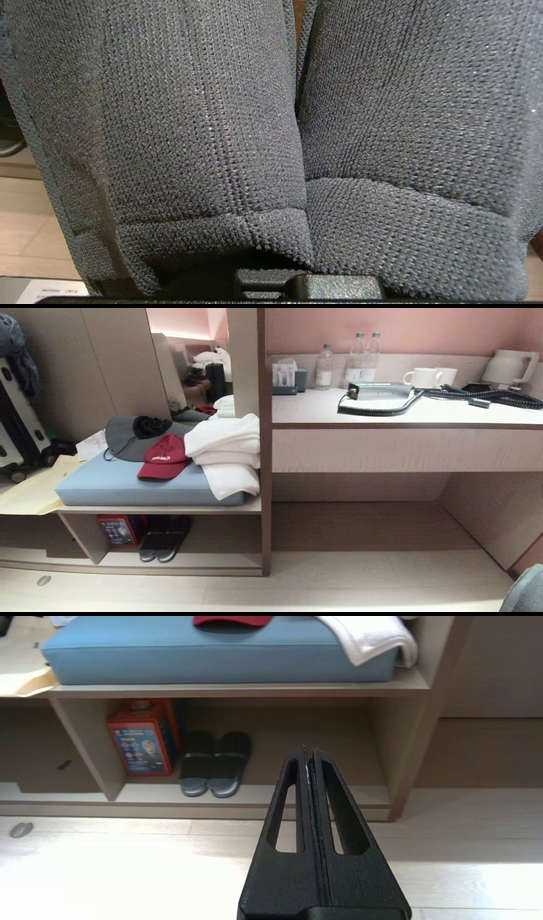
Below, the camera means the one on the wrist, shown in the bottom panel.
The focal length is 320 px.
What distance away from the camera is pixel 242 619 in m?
0.614

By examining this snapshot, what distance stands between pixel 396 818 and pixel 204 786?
55.9cm

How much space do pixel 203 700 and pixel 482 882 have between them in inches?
41.82

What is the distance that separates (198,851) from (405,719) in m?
0.636

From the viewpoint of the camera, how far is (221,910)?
0.747 m

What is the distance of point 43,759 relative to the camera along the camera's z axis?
1.059 meters

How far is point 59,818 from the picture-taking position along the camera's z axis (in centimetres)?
96.5

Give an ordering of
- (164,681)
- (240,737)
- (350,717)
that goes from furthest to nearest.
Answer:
(350,717) → (240,737) → (164,681)

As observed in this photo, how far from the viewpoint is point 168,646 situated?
0.627 meters

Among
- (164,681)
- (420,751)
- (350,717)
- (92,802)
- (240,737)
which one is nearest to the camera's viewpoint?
(164,681)

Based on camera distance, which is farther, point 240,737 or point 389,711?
point 240,737

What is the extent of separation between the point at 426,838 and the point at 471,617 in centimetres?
57.0

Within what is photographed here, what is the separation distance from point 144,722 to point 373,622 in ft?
2.019

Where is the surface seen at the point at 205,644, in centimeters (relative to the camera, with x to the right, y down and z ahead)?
(-12.8, -24.2, 62.1)

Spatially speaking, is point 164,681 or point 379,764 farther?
point 379,764

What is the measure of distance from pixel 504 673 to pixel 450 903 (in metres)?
0.879

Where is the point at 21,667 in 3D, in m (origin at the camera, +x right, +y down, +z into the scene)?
(-0.561, -0.225, 0.723)

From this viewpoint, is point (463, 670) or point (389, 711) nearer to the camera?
point (389, 711)

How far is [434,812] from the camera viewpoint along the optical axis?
92.1cm

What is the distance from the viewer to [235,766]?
3.131ft

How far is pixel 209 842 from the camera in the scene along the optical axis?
0.885 meters

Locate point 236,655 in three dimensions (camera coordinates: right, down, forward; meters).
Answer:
(-0.068, -0.223, 0.629)

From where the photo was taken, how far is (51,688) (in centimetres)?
68.0
